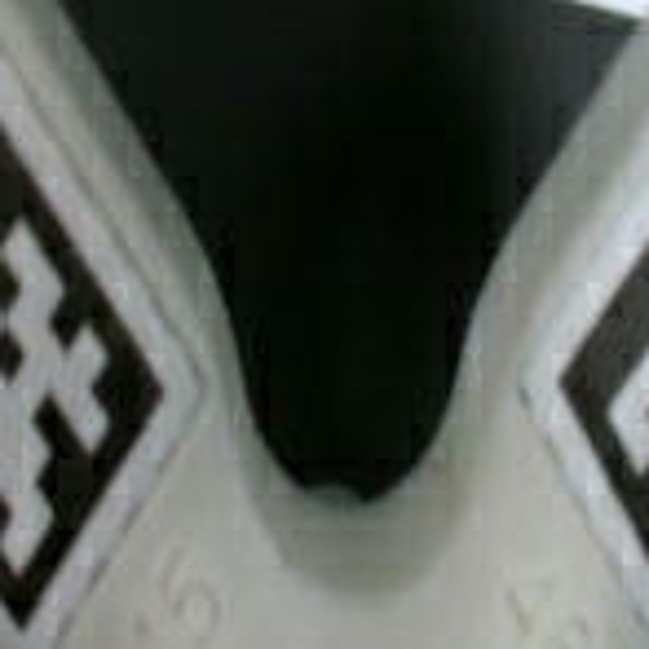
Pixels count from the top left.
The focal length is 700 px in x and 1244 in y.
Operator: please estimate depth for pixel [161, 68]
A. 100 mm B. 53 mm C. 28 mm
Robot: A.
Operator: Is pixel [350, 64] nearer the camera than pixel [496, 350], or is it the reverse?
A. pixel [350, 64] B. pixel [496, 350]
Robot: B.
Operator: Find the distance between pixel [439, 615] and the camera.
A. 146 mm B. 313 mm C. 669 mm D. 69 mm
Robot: D.
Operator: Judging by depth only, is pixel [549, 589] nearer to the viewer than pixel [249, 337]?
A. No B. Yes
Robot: B.
